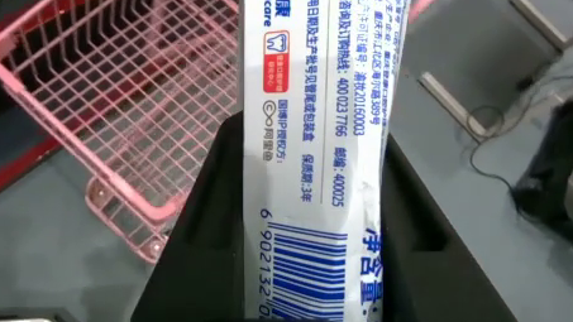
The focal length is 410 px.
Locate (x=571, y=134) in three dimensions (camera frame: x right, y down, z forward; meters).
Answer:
(0.997, -0.096, 1.526)

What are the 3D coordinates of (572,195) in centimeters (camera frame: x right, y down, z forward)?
(87.0, 10.3, 133.5)

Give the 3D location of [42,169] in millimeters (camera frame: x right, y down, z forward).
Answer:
(-678, 25, 1113)

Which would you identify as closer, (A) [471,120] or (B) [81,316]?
(B) [81,316]

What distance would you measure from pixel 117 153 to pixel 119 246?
26.4cm

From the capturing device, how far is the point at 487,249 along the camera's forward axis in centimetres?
144.1

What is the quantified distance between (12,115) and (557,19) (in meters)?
2.201

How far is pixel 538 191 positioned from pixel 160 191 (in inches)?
47.65

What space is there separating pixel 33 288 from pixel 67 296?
0.281 feet

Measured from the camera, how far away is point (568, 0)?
6.578ft

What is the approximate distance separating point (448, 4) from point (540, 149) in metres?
0.694

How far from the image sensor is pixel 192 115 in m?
1.259

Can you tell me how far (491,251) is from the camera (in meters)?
1.444

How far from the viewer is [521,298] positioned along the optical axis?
142.4cm

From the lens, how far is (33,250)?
1.062 m

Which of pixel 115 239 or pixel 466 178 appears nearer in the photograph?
pixel 115 239

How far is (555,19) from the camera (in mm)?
1935

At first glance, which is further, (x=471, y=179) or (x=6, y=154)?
(x=471, y=179)

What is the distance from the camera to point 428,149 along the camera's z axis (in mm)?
1500

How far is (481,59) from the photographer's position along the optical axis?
1713mm

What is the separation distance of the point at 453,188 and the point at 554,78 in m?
0.753
